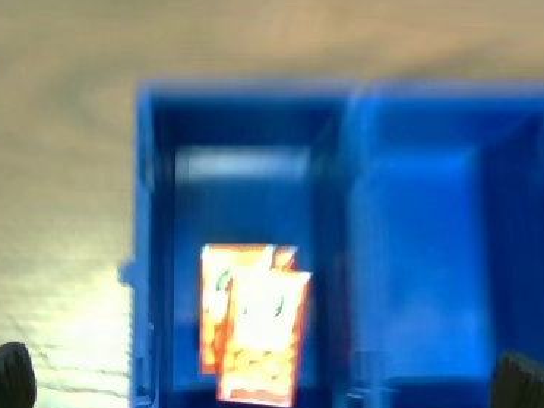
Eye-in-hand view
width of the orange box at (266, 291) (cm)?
3.5 centimeters
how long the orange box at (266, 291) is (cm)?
6.3 centimeters
